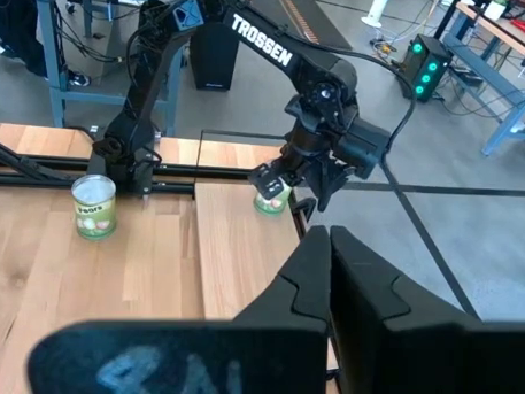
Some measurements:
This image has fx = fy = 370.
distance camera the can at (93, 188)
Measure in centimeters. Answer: Approximately 63.4 cm
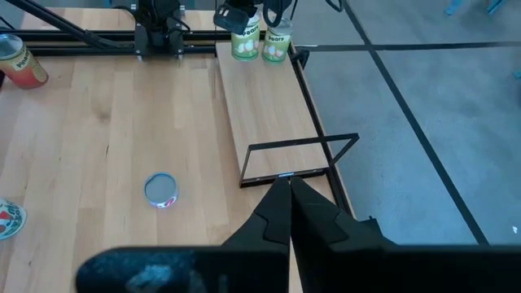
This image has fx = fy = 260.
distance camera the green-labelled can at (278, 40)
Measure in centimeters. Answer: Approximately 65.0 cm
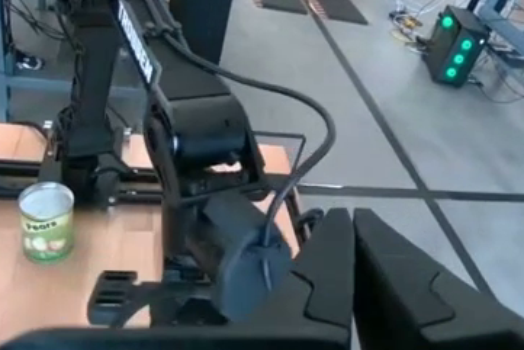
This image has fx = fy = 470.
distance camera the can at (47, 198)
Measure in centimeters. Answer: Approximately 64.6 cm
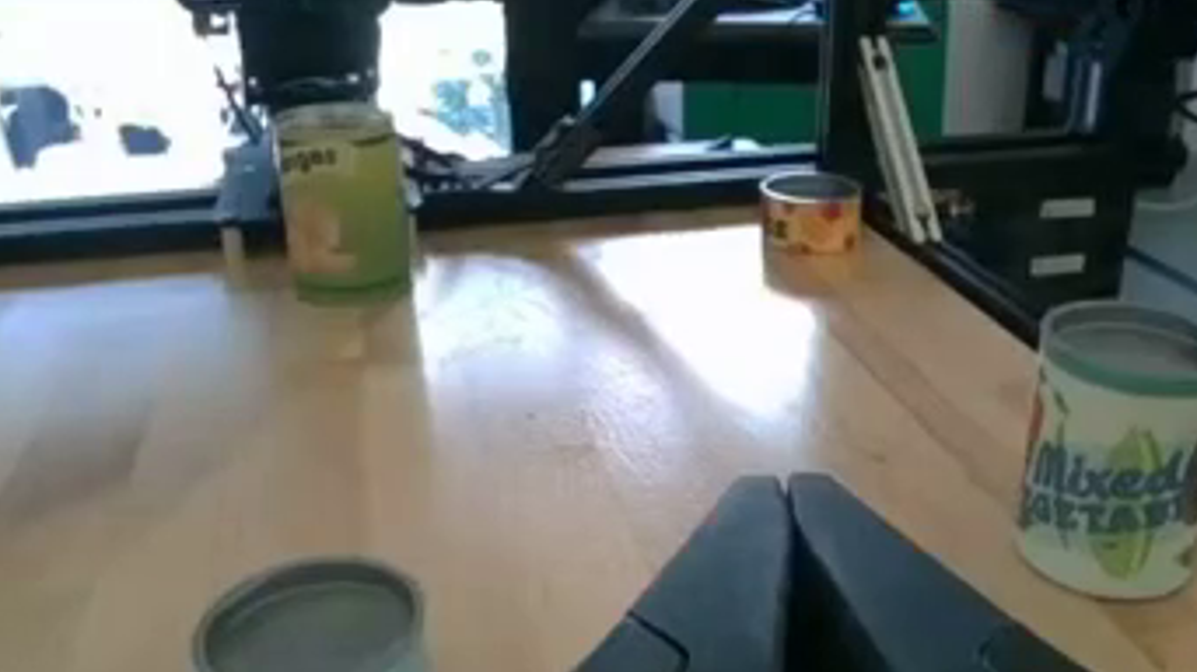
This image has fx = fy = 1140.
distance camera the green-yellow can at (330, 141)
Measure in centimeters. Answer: Approximately 59.0 cm
